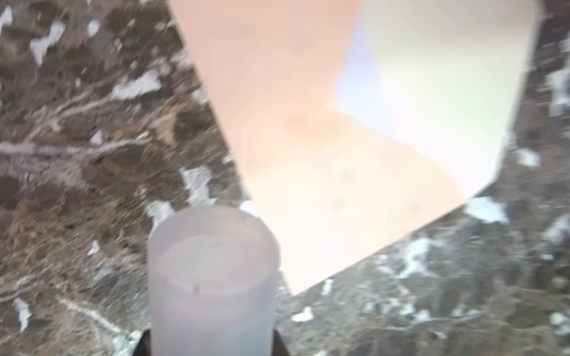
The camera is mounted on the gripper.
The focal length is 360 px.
Taking the point at [285, 90] as the reference, the point at [527, 111] is farther away by 4.8 cm.
By my estimate, the point at [559, 353] is 26.6 cm from the camera.
Going straight from the point at [299, 276] to the point at [527, 111] covers 15.9 cm.
The point at [116, 92] has a depth from the camera of 16.7 cm.
The z-distance from the camera to the point at [94, 208] is 17.0 cm.
Between the point at [299, 276] and the point at [525, 158], the object deeper in the scene is the point at [525, 158].
